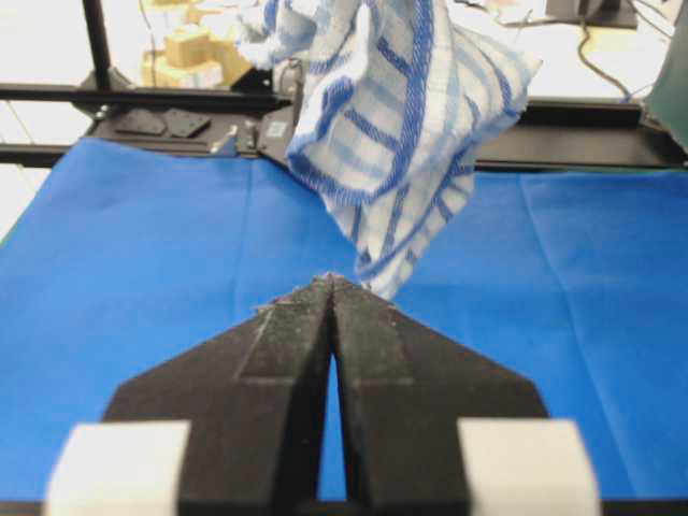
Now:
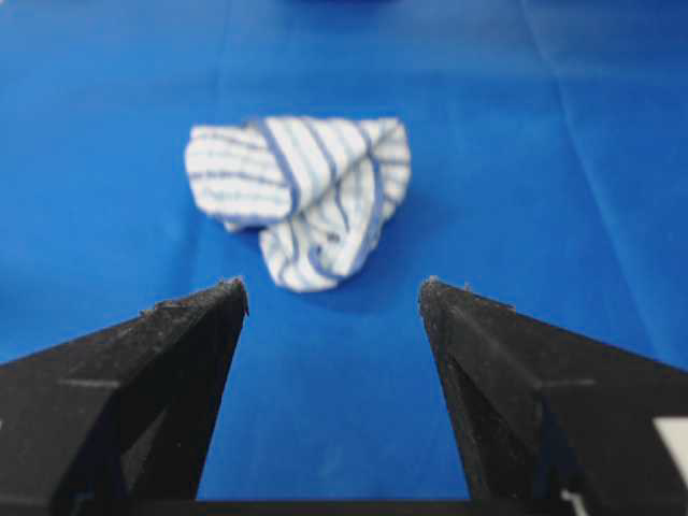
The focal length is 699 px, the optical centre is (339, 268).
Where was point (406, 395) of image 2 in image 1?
out of view
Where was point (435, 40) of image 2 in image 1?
[445, 249]
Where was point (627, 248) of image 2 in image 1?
[645, 487]
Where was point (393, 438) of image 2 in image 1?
out of view
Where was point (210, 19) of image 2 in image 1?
[229, 229]
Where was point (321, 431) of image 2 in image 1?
out of view
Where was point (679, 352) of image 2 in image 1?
out of view
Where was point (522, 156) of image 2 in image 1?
[534, 379]
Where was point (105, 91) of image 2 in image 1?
[125, 307]
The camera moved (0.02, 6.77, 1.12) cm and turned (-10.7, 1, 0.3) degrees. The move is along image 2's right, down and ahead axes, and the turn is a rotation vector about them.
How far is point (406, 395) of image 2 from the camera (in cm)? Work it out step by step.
Match in image 1: out of view, so can't triangulate
Depth ≈ 37.9 cm
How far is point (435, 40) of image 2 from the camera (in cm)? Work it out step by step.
Match in image 1: (445, 249)
Lens distortion: small
Without the rotation = (445, 249) rotated by (10.7, -1, -0.3) degrees = (434, 116)
Shift in y = 116 - 40 = 76 px
Pixels from centre = 116 - 268 = -152 px
Depth = (focal length · move down - pixels from centre · move ahead) / shift = (699 · 6.77 - (-152) · 1.12) / 76 = (4732.23 - (-170.24)) / 76 = 4902.47 / 76 = 64.5 cm
